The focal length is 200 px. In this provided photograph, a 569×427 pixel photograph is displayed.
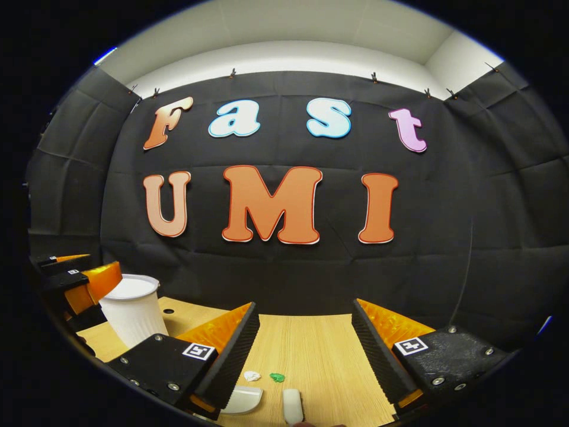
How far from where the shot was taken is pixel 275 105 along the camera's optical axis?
2.353 ft

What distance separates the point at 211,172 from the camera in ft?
2.32

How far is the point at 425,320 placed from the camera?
0.60 metres

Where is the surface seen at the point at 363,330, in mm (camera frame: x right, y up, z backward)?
(51, -88, -96)

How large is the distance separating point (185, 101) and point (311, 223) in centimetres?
94.9

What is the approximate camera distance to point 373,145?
2.260 ft

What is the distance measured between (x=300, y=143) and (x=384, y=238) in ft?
1.76

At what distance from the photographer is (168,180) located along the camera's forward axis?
0.71 m

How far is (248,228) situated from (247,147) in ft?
1.17

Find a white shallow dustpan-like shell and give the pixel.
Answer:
(240, 399)

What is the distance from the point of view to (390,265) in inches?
26.07

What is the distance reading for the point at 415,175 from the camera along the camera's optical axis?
67.4 cm

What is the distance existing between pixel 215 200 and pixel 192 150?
289 millimetres

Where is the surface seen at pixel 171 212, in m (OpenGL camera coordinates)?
(-0.485, 0.007, -0.712)

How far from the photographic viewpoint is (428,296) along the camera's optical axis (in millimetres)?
611
